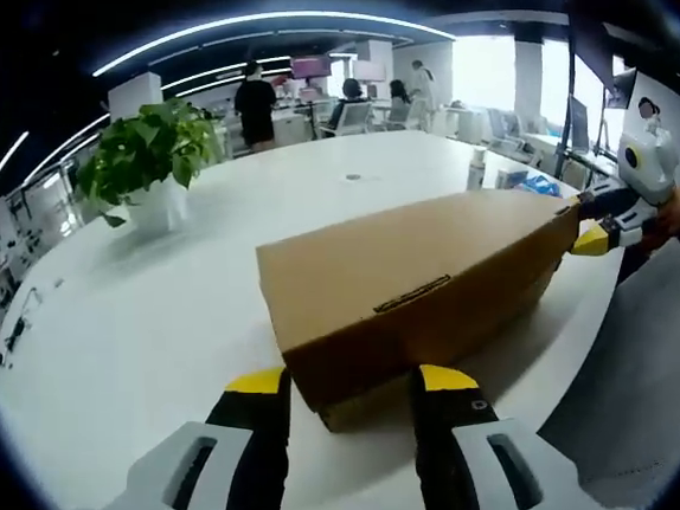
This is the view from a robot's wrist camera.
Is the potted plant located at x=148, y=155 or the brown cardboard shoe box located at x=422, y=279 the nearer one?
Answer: the brown cardboard shoe box
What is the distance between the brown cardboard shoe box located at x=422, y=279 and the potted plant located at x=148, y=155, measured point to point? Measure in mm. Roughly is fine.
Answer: 507 millimetres
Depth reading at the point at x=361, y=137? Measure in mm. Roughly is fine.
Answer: 1067 millimetres
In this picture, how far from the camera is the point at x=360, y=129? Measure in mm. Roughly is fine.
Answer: 2655 millimetres
